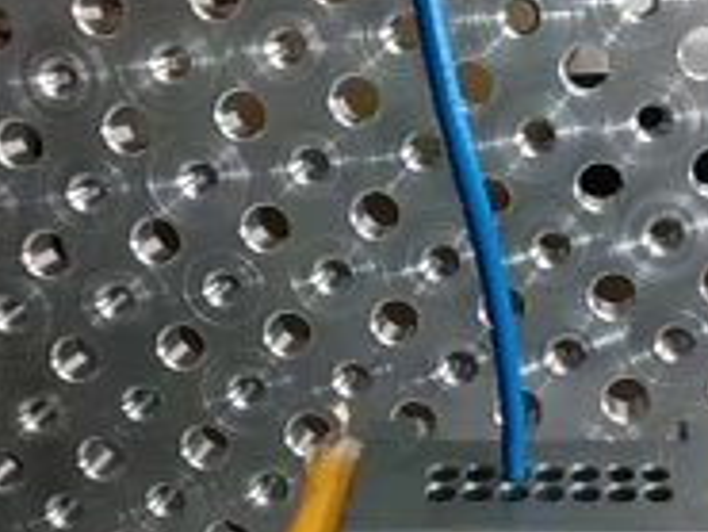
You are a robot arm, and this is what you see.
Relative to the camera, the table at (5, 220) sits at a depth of 22.0 centimeters.
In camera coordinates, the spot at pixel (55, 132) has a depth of 21.4 centimeters.
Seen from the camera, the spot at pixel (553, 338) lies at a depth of 20.6 centimeters.
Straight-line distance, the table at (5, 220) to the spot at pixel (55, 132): 1.9 centimeters.
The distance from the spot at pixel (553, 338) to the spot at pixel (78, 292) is 8.7 centimeters.
